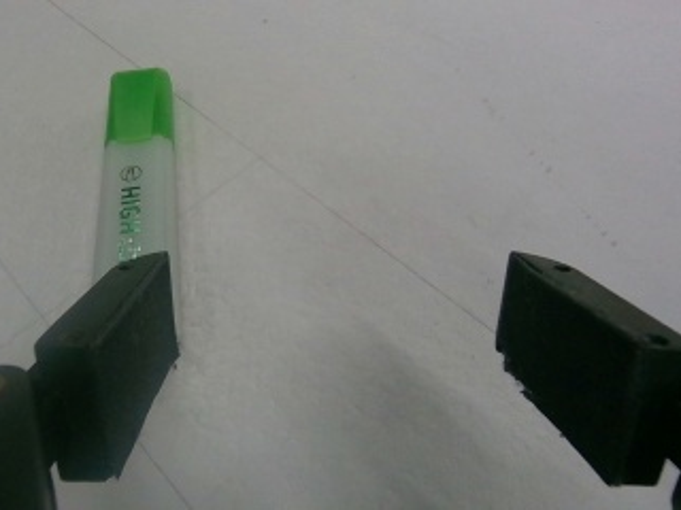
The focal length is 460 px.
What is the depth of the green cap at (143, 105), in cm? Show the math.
Physical size ≈ 2.3 cm
Edges: (109, 105), (171, 105)
Apparent size = 171 - 109 = 62 px
Distance from the camera = focal length * physical size / apparent size = 460 * 2.3 / 62 = 17.1 cm
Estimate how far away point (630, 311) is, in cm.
7.1
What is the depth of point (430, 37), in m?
0.218
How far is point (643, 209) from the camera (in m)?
0.167
